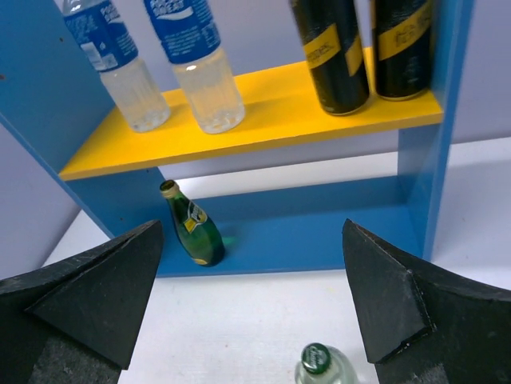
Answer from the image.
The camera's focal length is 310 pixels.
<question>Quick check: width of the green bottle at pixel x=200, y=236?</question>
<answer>0.056 metres</answer>
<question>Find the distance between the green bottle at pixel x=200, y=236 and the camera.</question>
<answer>0.527 metres</answer>
